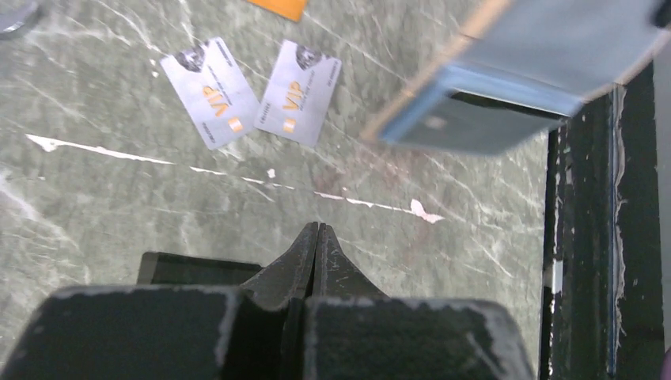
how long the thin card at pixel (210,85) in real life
8.4 cm
